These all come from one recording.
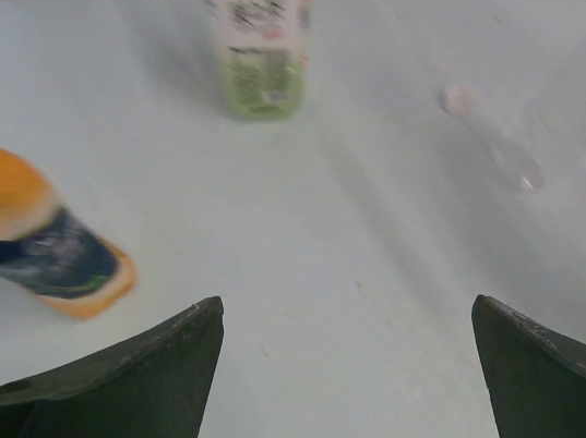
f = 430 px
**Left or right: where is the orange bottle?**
Left

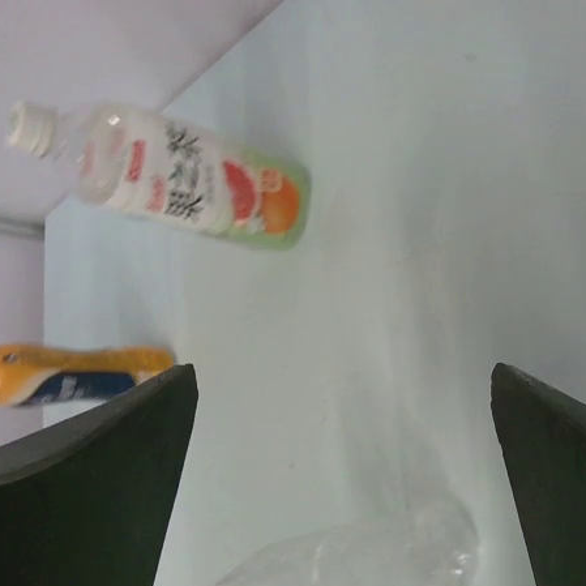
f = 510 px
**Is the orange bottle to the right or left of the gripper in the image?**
Left

